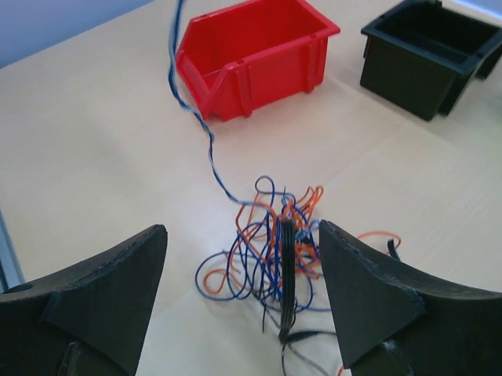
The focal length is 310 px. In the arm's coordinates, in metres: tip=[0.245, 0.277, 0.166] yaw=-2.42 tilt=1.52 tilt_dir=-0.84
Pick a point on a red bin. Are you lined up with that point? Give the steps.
Red bin: at (236, 68)
Spot straight below the gripper: (258, 313)
Offset right in the image ≈ -0.015 m
Offset up in the image ≈ 0.217 m
Image right, in the arm's axes = (cos(yaw), sin(yaw)) = (cos(-2.42), sin(-2.42)) = (-0.751, -0.661)
Image up, in the arm's axes = (-sin(yaw), cos(yaw)) = (0.661, -0.751)
Move = offset right × image right + offset up × image up = -0.015 × (-0.751, -0.661) + 0.217 × (0.661, -0.751) = (0.155, -0.153) m
Target = tip + move = (0.245, 0.277) + (0.155, -0.153) = (0.400, 0.124) m
Length of the move = √(0.155² + (-0.153)²) = 0.218 m
Lined up (within 0.02 m)? 0.218 ≥ 0.02, so no
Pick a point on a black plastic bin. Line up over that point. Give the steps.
Black plastic bin: at (441, 60)
Spot straight below the gripper: (258, 313)
Offset right in the image ≈ 0.187 m
Offset up in the image ≈ 0.205 m
Image right, in the arm's axes = (cos(yaw), sin(yaw)) = (cos(-2.42), sin(-2.42)) = (-0.751, -0.661)
Image up, in the arm's axes = (-sin(yaw), cos(yaw)) = (0.661, -0.751)
Move = offset right × image right + offset up × image up = 0.187 × (-0.751, -0.661) + 0.205 × (0.661, -0.751) = (-0.005, -0.278) m
Target = tip + move = (0.245, 0.277) + (-0.005, -0.278) = (0.240, -0.001) m
Length of the move = √((-0.005)² + (-0.278)²) = 0.278 m
Lined up before the move (within 0.02 m)? 0.278 ≥ 0.02, so no
